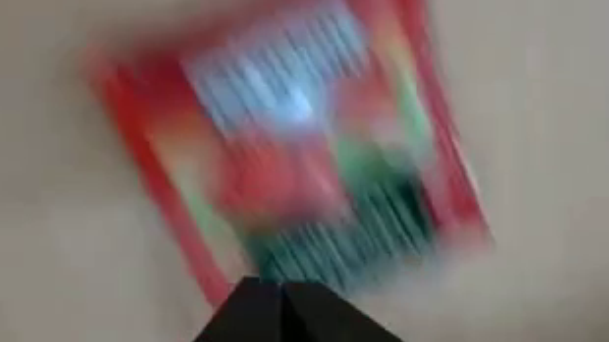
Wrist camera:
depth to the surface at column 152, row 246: 13.2 cm.
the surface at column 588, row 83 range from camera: 16.3 cm.
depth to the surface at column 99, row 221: 12.6 cm.
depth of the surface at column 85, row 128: 11.7 cm.
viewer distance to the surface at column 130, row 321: 13.7 cm.
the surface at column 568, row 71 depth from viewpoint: 15.9 cm.
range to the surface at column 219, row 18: 12.1 cm.
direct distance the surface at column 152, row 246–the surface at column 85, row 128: 3.0 cm.
